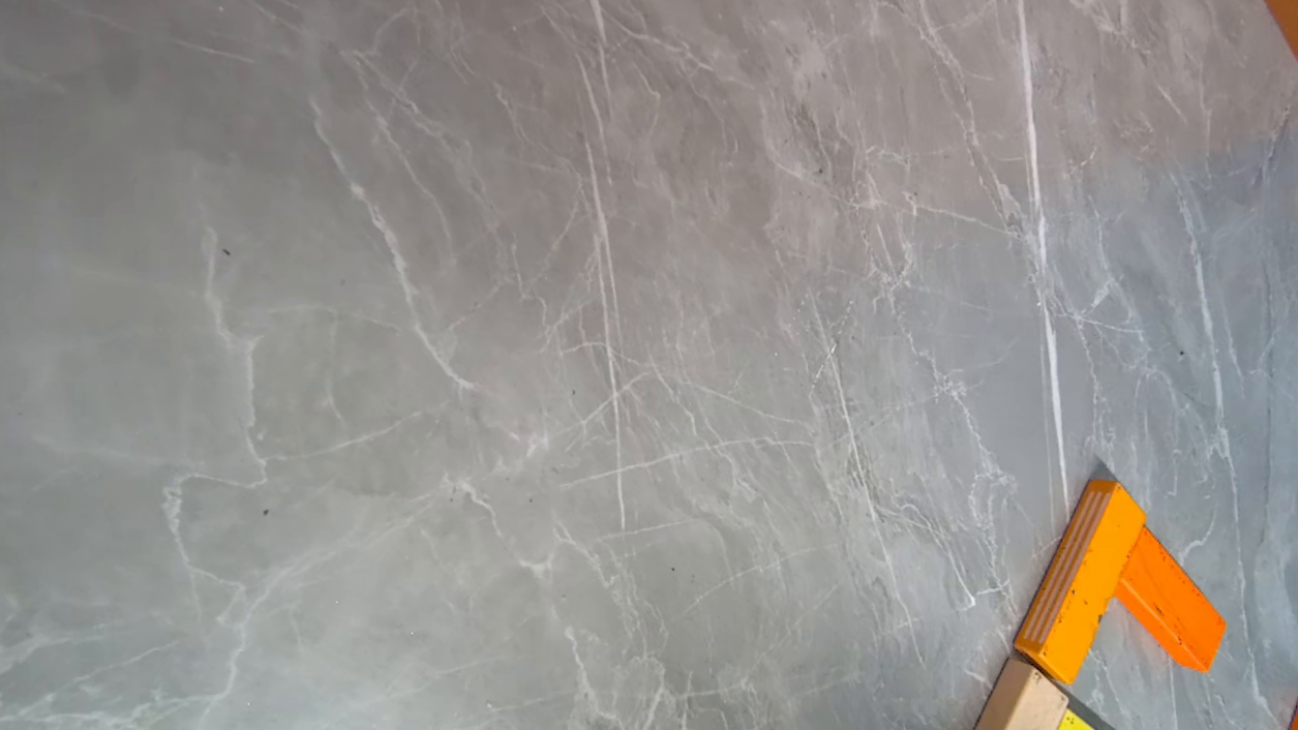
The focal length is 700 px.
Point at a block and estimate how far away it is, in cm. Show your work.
Pixel: (1104, 531)
Endpoints: (1041, 668), (1123, 490)
Size in the image = sqrt((1123 - 1041)^2 + (668 - 490)^2) = 196 px
Physical size: about 8.9 cm
Depth = focal length * physical size / size in the image = 700 * 8.9 / 196 = 31.8 cm
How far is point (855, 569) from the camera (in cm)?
27.6
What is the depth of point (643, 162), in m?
0.231
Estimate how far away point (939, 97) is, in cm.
28.3
